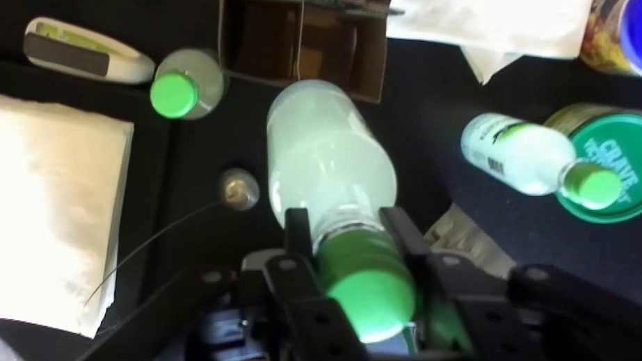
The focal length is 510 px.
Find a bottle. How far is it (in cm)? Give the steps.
Position in the image: (515, 148)
Edge pixels: (532, 195), (551, 129)
Size in pixels = sqrt((551 - 532)**2 + (195 - 129)**2) = 69 px
Physical size ~ 5.0 cm
Depth = focal length * physical size / size in pixels = 510 * 5.0 / 69 = 37.0 cm
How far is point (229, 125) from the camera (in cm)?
46.5
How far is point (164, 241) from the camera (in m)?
0.495
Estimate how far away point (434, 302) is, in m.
0.126
